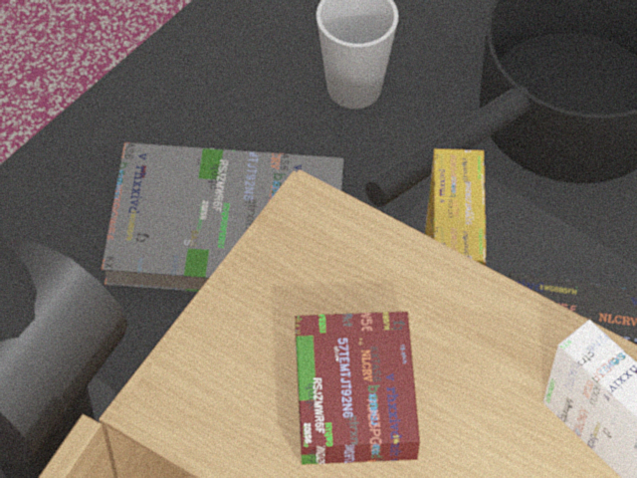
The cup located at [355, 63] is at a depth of 1.34 metres.
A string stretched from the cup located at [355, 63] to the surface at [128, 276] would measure 0.26 metres.
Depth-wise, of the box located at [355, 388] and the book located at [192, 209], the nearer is the box.
